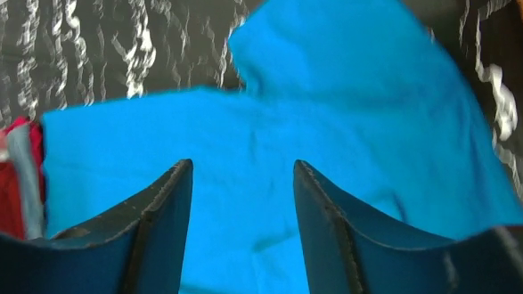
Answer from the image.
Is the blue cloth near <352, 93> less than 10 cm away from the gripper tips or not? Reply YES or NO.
NO
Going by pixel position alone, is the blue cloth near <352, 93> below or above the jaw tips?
above
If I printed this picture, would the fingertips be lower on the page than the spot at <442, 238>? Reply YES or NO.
NO
